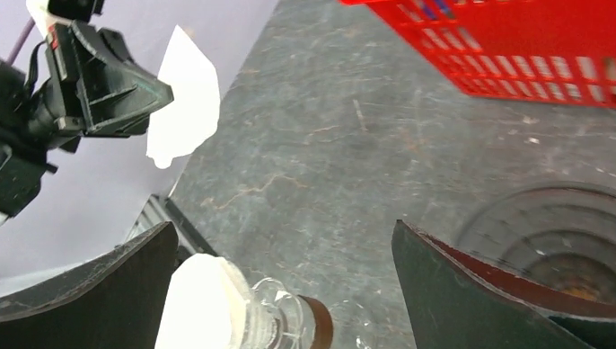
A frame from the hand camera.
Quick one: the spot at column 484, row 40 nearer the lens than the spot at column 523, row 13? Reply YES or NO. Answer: NO
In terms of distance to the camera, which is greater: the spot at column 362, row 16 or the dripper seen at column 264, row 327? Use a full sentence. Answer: When the spot at column 362, row 16 and the dripper seen at column 264, row 327 are compared by camera distance, the farther is the spot at column 362, row 16.
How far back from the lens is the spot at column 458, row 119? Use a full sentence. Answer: The estimated depth of the spot at column 458, row 119 from the camera is 0.475 meters.
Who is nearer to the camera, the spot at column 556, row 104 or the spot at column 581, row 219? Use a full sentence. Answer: Checking the spot at column 556, row 104 against the spot at column 581, row 219, the one with less depth is the spot at column 581, row 219.
